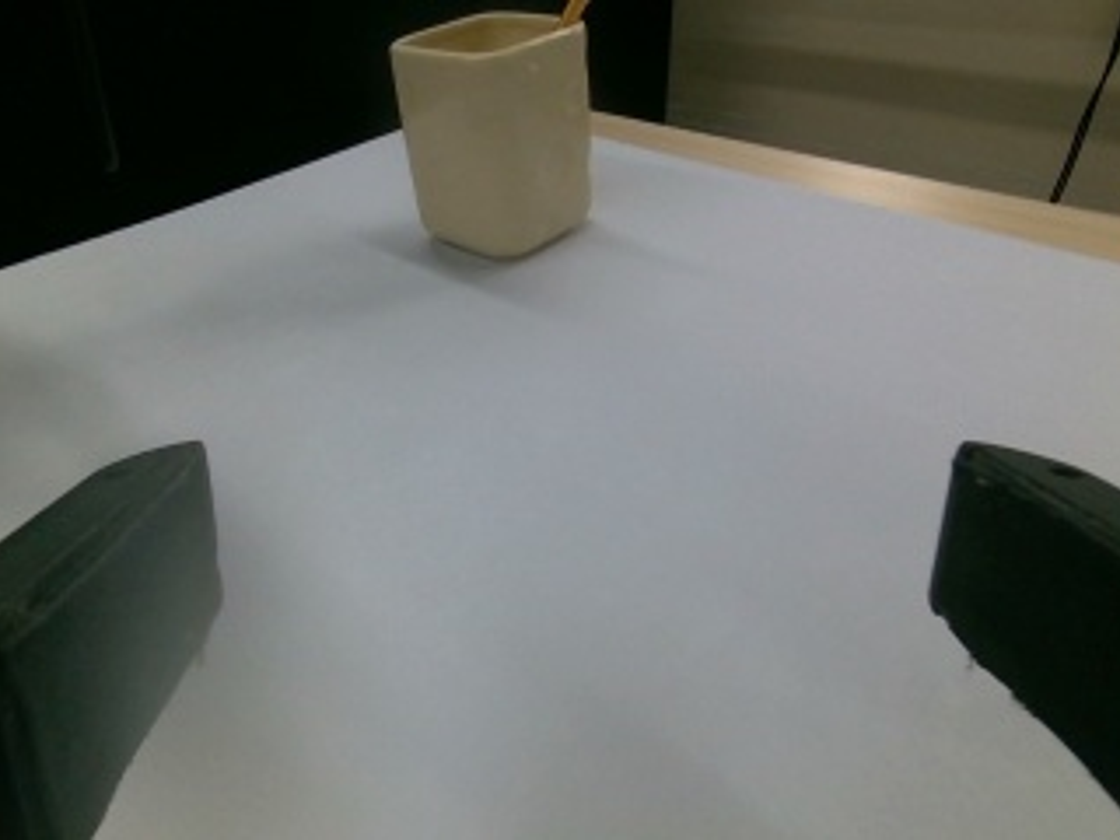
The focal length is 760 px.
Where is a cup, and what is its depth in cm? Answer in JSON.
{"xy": [488, 71], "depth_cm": 35.7}
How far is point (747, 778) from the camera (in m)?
0.19
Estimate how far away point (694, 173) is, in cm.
49.4
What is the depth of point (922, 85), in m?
1.35
